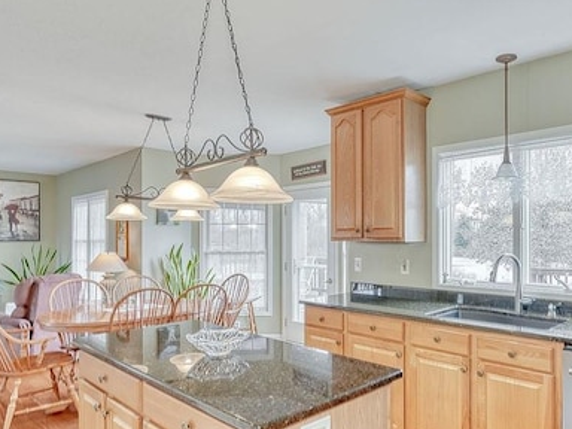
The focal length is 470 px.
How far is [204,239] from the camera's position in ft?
20.5

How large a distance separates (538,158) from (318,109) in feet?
6.26

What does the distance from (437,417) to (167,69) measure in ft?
9.20

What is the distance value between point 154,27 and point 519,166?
2.34 meters

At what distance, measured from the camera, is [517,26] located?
2424 millimetres

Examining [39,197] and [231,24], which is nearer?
[231,24]

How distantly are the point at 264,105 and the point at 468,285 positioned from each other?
2.20 metres

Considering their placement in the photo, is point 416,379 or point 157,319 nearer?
point 416,379

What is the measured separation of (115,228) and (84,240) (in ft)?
4.56

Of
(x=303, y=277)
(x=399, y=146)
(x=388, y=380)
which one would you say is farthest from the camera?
(x=303, y=277)

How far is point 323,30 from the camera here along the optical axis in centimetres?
262

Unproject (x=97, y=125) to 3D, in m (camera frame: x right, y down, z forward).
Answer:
(-1.80, -0.85, 4.96)

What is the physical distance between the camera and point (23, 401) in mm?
4110

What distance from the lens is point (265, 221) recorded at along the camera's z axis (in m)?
6.17

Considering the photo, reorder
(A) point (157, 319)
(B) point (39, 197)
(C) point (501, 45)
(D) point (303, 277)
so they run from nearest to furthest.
(C) point (501, 45) → (A) point (157, 319) → (D) point (303, 277) → (B) point (39, 197)

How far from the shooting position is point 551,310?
262cm

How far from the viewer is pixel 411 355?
2.77 meters

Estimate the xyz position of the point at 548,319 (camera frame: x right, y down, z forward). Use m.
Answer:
(1.58, 0.63, 2.59)

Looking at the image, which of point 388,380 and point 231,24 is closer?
point 388,380

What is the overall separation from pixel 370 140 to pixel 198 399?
247cm

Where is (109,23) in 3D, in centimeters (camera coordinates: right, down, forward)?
(-90, -99, 267)

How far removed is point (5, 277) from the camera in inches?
327

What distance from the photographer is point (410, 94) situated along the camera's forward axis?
3.33 metres
